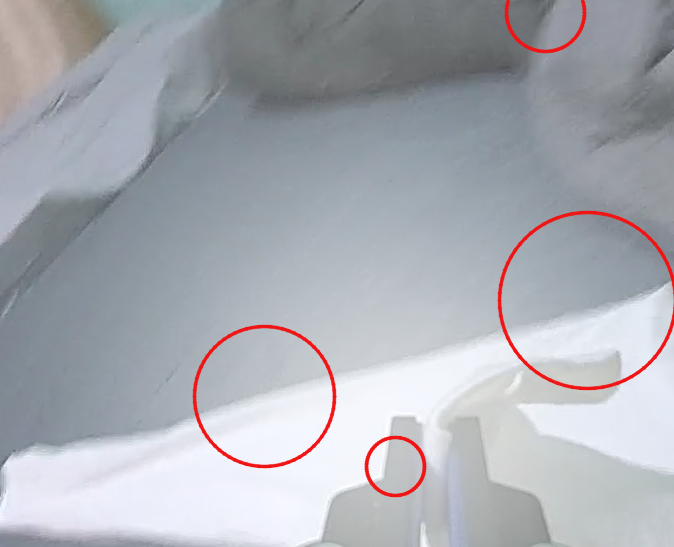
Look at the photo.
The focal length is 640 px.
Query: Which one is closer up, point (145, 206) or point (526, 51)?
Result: point (526, 51)
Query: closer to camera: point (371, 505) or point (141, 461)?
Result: point (371, 505)
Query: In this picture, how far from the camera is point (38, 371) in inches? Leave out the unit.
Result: 31.9
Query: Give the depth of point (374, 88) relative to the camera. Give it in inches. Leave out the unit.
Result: 36.1
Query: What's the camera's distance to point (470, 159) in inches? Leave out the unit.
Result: 26.9
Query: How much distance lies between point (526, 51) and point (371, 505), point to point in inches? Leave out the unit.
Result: 29.7
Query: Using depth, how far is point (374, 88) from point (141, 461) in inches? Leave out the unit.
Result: 24.4
